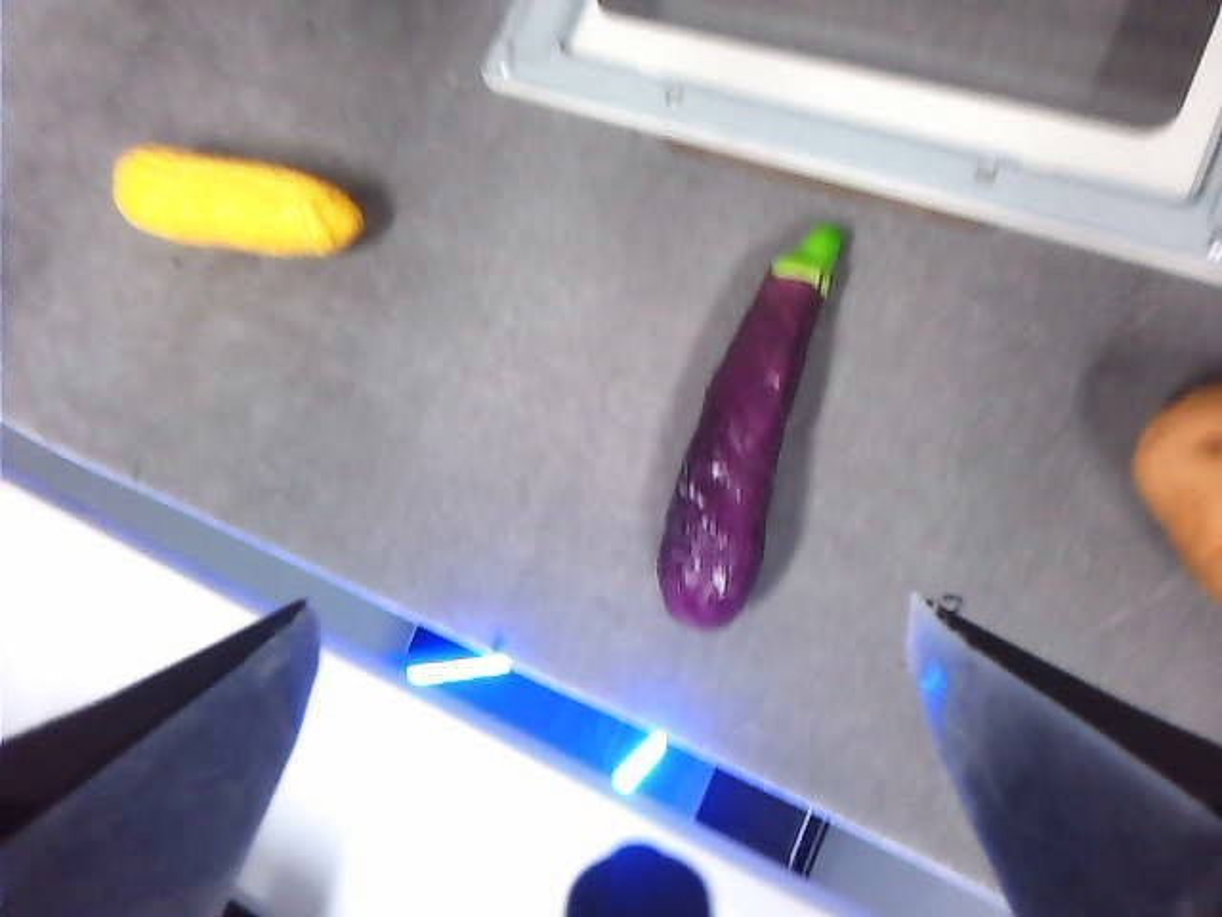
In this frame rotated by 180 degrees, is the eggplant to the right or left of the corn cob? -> left
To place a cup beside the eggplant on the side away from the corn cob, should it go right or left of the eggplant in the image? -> right
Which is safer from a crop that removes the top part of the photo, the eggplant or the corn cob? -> the eggplant
